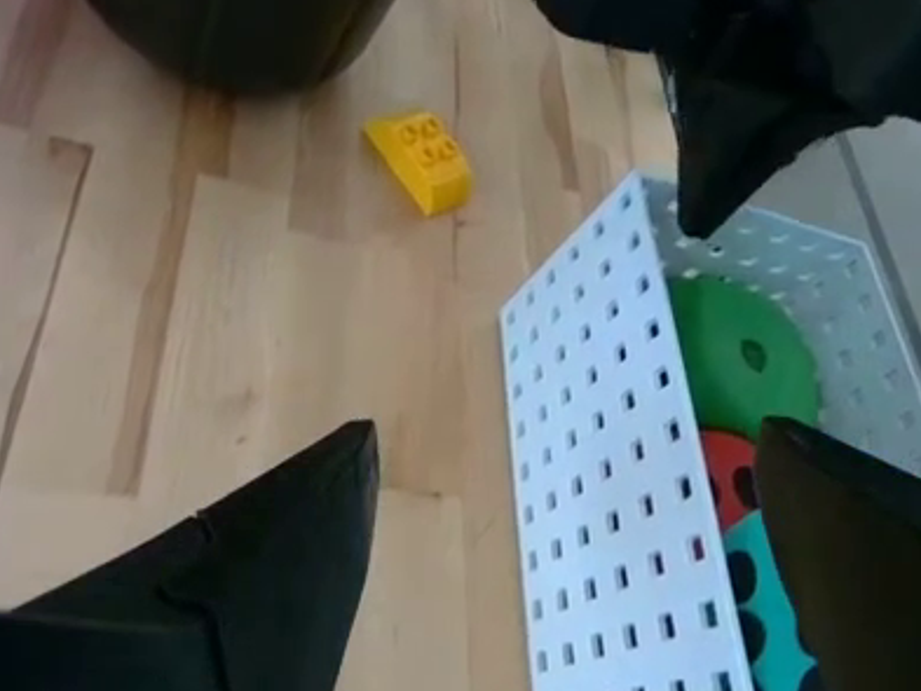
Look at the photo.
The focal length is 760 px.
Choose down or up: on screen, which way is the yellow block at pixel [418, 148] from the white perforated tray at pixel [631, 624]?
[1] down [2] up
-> 2
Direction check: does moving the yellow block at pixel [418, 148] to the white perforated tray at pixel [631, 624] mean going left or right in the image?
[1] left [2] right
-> 2
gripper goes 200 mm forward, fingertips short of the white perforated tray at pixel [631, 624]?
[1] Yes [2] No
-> 2
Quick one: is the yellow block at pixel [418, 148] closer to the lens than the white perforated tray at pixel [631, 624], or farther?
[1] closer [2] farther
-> 2
